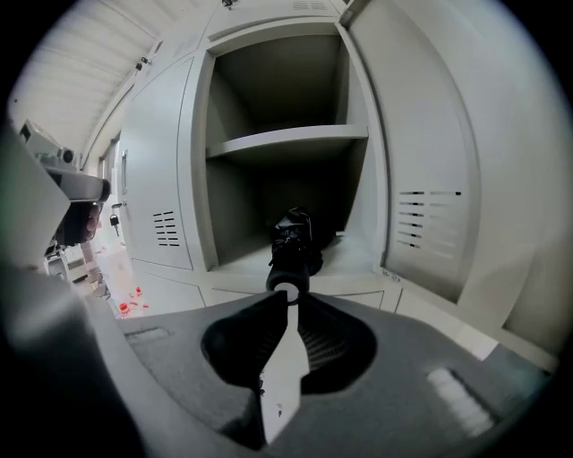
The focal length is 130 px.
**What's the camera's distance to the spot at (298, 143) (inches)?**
8.9 inches

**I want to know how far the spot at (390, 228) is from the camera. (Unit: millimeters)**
150 millimeters

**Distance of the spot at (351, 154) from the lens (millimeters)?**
273 millimeters

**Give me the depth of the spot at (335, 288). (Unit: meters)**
0.165 meters

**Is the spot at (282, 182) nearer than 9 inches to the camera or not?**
No

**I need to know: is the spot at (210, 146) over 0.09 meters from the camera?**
Yes

